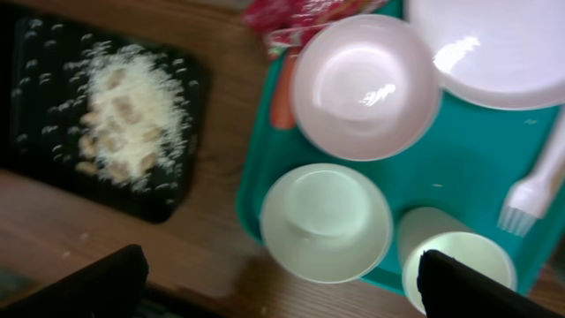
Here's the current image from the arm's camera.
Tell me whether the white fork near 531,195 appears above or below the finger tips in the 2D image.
Above
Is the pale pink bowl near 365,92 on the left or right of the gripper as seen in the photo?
right
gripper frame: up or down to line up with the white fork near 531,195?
down
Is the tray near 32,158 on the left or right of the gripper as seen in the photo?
left
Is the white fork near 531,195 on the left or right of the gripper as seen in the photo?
right
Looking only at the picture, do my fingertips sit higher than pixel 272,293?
Yes
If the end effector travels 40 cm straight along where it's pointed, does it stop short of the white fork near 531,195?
No
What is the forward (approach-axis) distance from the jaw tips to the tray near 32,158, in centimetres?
25.8
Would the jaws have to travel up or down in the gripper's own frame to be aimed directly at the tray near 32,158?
down
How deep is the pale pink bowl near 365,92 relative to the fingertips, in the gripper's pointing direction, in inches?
8.2
